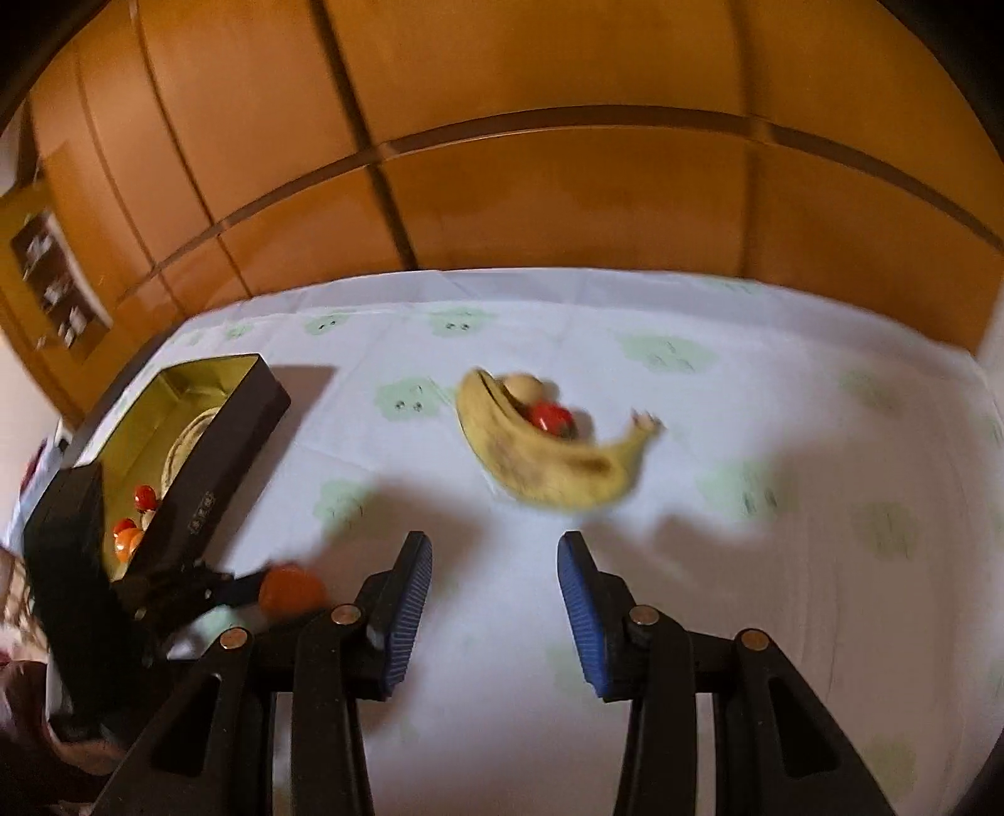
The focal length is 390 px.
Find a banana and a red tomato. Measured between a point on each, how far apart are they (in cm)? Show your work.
Banana: at (541, 469), depth ≈ 19.1 cm
Red tomato: at (556, 420), depth ≈ 21.4 cm
Offset in the image plane ≈ 2.7 cm
Depth offset = 21.4 - 19.1 = 2.3 cm
Distance = sqrt(offset in the image plane^2 + depth offset^2) = sqrt(2.7^2 + 2.3^2) = 3.5 cm
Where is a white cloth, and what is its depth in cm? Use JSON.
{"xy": [817, 497], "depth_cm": 16.5}
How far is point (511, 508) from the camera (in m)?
0.210
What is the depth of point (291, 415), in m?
0.303
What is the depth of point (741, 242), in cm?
27.4
